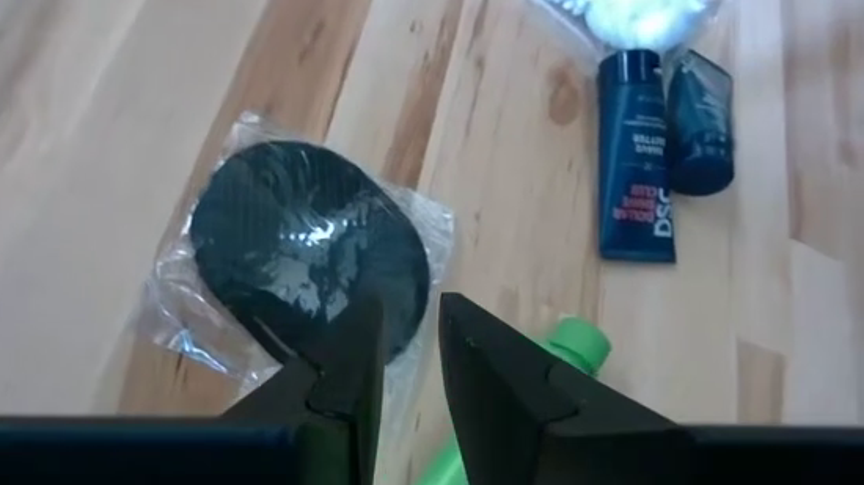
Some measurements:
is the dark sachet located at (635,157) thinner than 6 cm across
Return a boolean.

True

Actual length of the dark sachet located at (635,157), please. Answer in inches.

~4.0 in

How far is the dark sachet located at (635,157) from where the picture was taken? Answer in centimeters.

~24.2 cm

